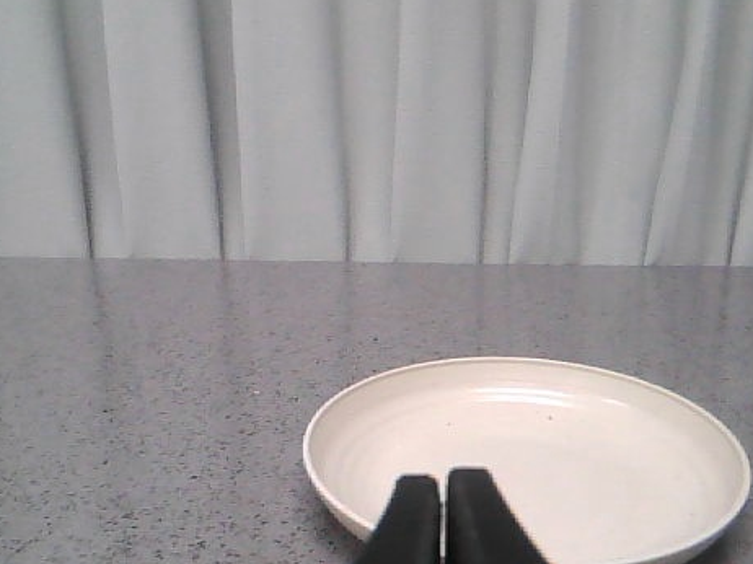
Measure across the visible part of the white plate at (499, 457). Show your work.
True size ≈ 19.3 cm
Edge pixels: (317, 412), (736, 516)
Apparent size = sqrt((736 - 317)^2 + (516 - 412)^2) = 432 px
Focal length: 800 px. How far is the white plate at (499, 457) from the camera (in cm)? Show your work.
Depth = focal length * true size / apparent size = 800 * 19.3 / 432 = 35.7 cm
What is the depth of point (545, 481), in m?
0.373
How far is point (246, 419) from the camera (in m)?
0.446
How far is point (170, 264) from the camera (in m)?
0.758
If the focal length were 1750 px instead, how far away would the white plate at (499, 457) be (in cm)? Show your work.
Depth = focal length * true size / apparent size = 1750 * 19.3 / 432 = 78.2 cm
